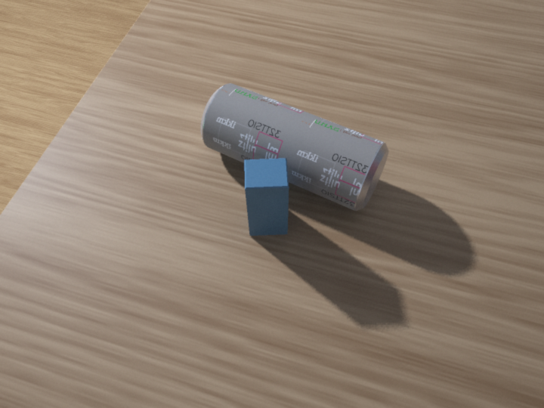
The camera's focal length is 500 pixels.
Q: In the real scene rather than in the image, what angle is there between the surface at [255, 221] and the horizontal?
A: 90°
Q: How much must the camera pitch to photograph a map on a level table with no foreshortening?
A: 32°
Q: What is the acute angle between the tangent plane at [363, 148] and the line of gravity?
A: 88°
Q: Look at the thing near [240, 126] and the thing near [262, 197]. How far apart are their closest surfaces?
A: 0.4 inches
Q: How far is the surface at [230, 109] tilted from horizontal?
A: 21°
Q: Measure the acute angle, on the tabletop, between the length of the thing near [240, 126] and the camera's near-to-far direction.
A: 61°
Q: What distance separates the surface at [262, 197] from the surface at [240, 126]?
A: 2.6 inches
